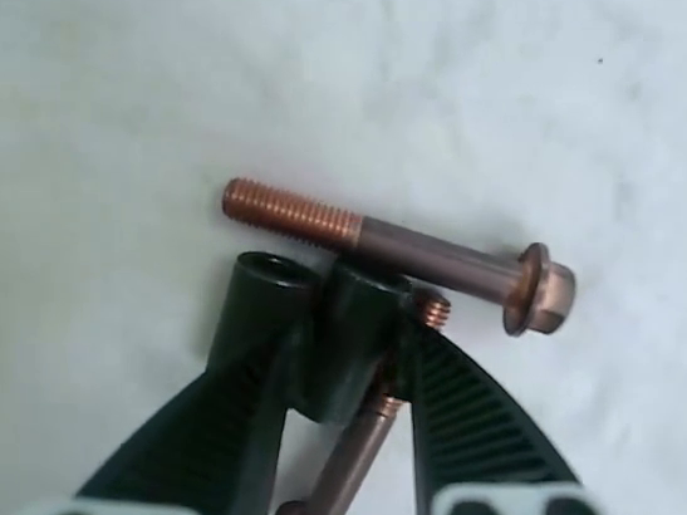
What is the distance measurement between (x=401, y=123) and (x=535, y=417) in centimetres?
7.8

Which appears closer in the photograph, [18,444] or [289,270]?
[289,270]

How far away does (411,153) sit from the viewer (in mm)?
122

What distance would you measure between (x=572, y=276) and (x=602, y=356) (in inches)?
1.11

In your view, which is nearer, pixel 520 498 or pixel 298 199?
pixel 520 498

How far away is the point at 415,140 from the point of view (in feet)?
0.396

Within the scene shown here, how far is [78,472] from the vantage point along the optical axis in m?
0.149

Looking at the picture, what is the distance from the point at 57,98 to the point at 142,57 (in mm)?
21

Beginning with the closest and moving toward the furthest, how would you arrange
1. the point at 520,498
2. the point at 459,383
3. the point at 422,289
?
1. the point at 520,498
2. the point at 459,383
3. the point at 422,289

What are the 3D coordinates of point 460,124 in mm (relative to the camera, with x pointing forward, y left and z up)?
(119, -25, 28)

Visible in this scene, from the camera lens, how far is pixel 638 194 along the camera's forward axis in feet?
0.399

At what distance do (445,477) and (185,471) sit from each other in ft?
0.129

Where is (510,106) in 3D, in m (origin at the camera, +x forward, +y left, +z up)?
(0.118, -0.035, 0.032)

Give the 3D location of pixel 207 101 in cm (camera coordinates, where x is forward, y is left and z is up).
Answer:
(12.1, 2.9, 3.3)

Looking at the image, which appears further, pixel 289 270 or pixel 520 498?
pixel 289 270

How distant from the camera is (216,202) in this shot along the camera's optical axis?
12.7 centimetres

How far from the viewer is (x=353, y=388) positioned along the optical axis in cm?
12.2

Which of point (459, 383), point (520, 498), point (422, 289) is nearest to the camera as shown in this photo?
point (520, 498)

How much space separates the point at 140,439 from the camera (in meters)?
0.092

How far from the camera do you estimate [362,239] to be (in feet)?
0.388

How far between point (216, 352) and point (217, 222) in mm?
29

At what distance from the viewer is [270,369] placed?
0.110 meters

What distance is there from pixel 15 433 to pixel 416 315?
0.107 m
